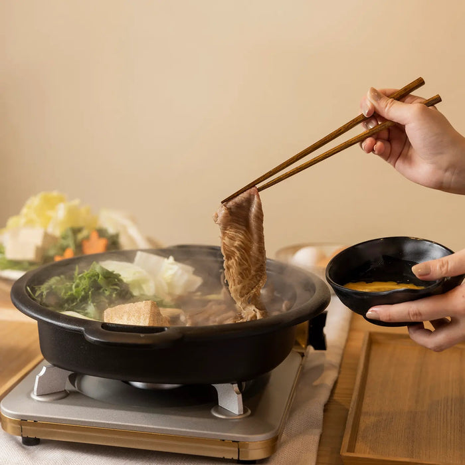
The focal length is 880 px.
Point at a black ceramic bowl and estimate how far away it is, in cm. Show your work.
Position in the image: (386, 270)
Endpoints: (327, 280), (464, 275)
Apparent span = sqrt((464 - 327)**2 + (280 - 275)**2) = 137 px
Physical span ~ 13.1 cm
Depth = focal length * physical span / apparent span = 880 * 13.1 / 137 = 84.1 cm
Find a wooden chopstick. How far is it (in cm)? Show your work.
Position in the image: (325, 139)
Endpoints: (221, 201), (422, 80)
Apparent span = sqrt((422 - 221)**2 + (201 - 80)**2) = 235 px
Physical span ~ 22.0 cm
Depth = focal length * physical span / apparent span = 880 * 22.0 / 235 = 82.4 cm
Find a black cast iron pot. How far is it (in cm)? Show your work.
Position in the image: (173, 341)
Endpoints: (40, 333), (327, 303)
Apparent span = sqrt((327 - 40)**2 + (333 - 303)**2) = 289 px
Physical span ~ 24.6 cm
Depth = focal length * physical span / apparent span = 880 * 24.6 / 289 = 74.9 cm
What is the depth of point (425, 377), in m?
0.923
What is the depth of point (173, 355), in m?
0.743
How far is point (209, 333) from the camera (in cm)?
72.3
